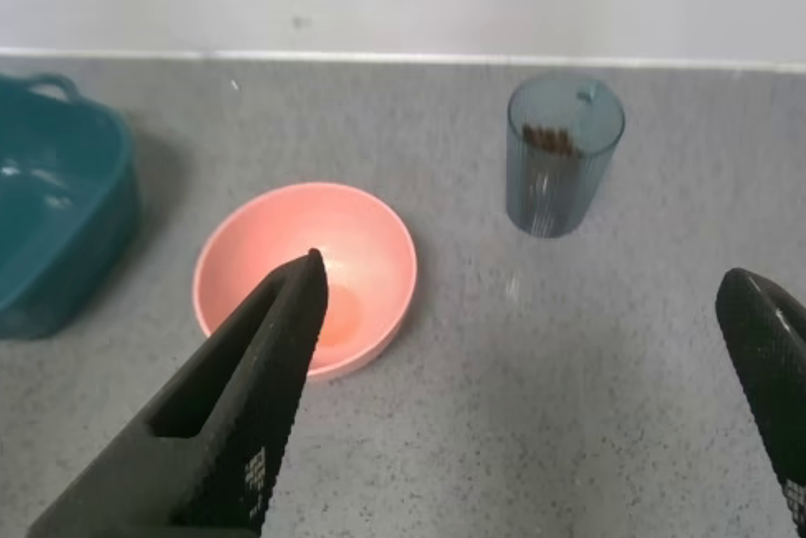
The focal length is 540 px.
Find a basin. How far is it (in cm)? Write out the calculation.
Location: (25, 197)
Edges: (45, 75), (45, 336)
Apparent size = 336 - 75 = 261 px
Real size: about 21.0 cm
Distance from the camera = focal length * real size / apparent size = 540 * 21.0 / 261 = 43.4 cm
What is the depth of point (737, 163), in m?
0.51
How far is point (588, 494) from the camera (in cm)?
36.6
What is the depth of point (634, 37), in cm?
54.2
